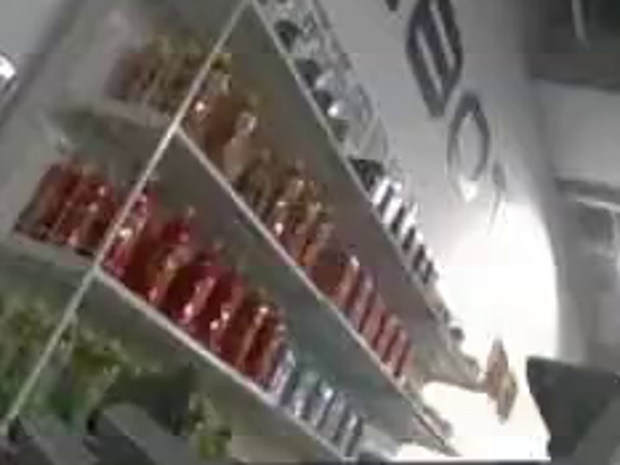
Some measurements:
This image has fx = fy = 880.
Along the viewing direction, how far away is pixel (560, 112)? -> 5.06 metres
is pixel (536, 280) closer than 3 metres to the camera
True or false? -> false
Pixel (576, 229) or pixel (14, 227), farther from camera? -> pixel (576, 229)
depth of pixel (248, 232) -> 2.06 metres
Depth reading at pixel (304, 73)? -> 2.06 metres
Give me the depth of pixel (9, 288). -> 1.80 metres
